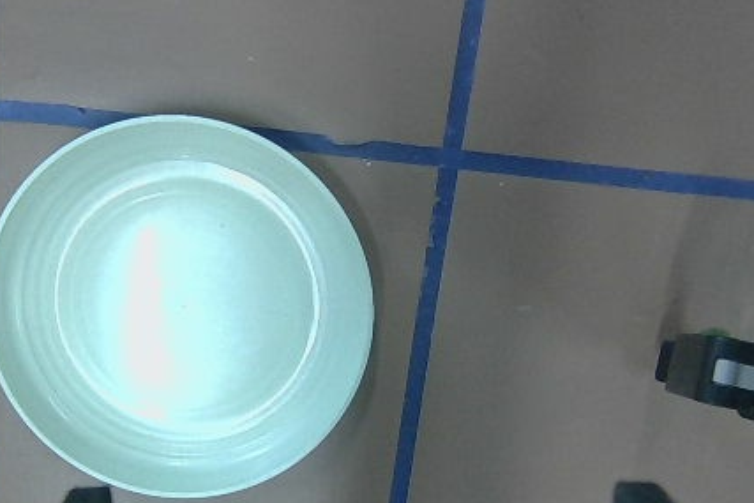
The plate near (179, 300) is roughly 20 centimetres across.
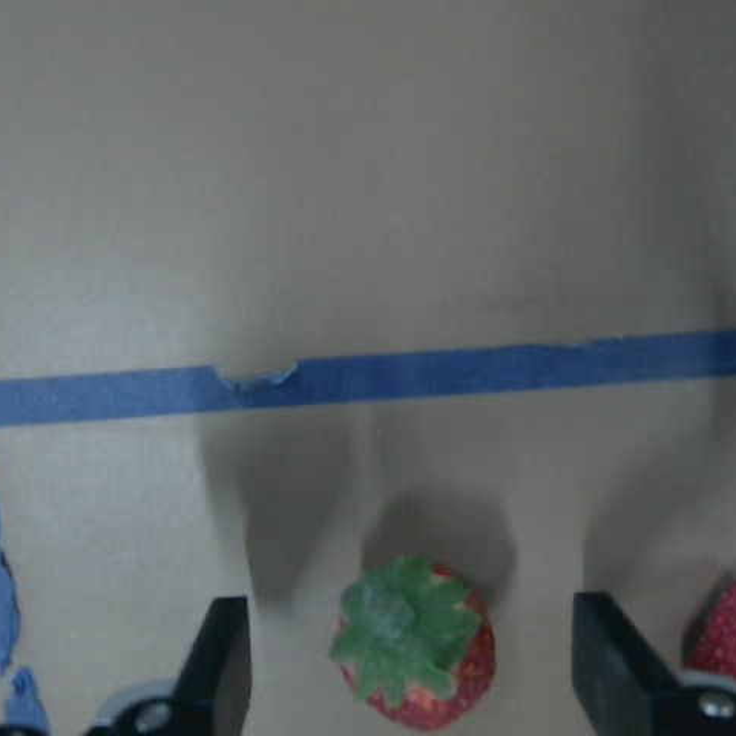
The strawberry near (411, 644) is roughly 3 centimetres across.
